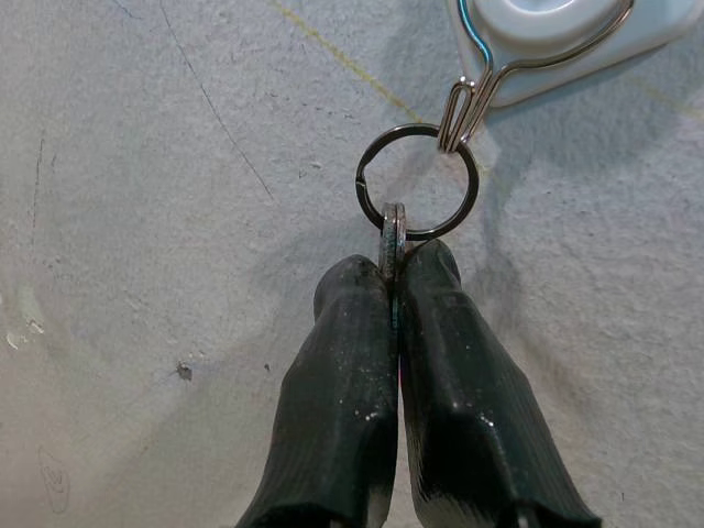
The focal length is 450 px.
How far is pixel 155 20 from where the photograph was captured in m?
0.141

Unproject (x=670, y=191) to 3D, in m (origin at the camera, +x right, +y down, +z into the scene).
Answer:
(0.064, -0.014, 0.089)

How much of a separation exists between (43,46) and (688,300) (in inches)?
8.80

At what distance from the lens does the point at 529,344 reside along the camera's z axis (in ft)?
0.354

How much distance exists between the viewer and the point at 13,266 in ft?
0.688

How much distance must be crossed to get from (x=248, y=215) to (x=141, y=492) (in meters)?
0.147

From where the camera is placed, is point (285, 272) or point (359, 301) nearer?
point (359, 301)

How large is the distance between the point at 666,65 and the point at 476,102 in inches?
1.39

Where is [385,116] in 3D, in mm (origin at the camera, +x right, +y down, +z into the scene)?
(8, -37, 112)

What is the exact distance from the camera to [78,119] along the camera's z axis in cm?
16.7

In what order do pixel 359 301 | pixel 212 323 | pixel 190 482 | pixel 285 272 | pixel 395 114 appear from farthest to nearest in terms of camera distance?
pixel 190 482 → pixel 212 323 → pixel 285 272 → pixel 395 114 → pixel 359 301

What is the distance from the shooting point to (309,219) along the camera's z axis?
12.8 centimetres

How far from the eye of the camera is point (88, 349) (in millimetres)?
196

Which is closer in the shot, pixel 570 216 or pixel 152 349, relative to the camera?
pixel 570 216

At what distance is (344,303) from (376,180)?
48 mm

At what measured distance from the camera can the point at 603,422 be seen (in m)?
0.104

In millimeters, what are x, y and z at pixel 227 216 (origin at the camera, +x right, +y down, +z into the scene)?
(-41, -15, 143)

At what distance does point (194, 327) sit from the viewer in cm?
16.2

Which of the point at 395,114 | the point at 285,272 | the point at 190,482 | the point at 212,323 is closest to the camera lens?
the point at 395,114

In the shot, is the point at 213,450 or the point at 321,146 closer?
the point at 321,146

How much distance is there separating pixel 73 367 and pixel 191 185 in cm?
12.1

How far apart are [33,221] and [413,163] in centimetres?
17.9

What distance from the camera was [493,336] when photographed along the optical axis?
0.075 m
